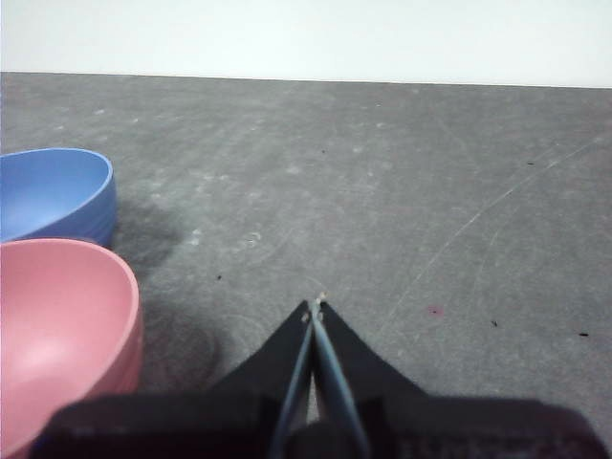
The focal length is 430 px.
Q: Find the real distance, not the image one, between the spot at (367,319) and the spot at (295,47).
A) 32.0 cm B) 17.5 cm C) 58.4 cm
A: C
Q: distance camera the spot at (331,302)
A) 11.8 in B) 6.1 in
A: A
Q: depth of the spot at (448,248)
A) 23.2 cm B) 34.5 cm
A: B
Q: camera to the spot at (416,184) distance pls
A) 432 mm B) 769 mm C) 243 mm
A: A
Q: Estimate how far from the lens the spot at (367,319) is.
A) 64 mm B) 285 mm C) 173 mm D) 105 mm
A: B
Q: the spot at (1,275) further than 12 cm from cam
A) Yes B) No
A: A
